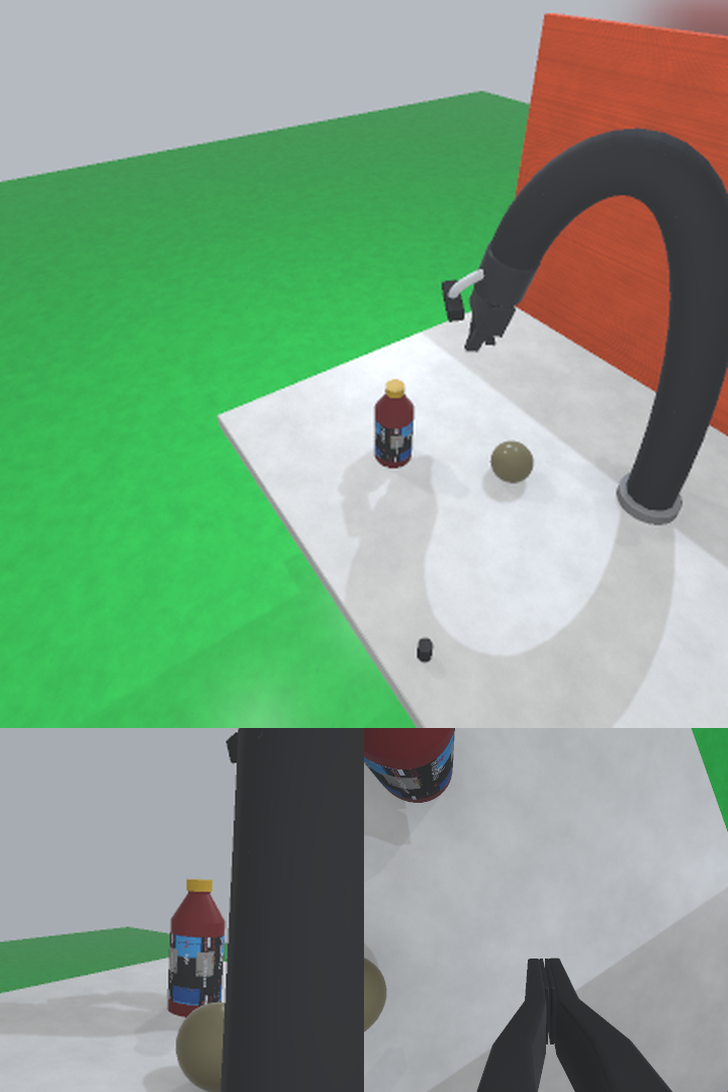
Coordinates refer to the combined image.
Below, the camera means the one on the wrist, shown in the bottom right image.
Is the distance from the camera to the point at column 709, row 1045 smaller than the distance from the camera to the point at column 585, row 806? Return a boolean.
false

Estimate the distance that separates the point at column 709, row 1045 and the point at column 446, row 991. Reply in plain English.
Going straight from the point at column 709, row 1045 to the point at column 446, row 991 covers 32.9 centimetres.

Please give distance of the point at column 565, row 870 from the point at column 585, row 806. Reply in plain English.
The direct distance between the point at column 565, row 870 and the point at column 585, row 806 works out to 6.3 centimetres.

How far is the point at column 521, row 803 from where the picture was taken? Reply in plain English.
The point at column 521, row 803 lies at roughly 27.1 centimetres from the camera.

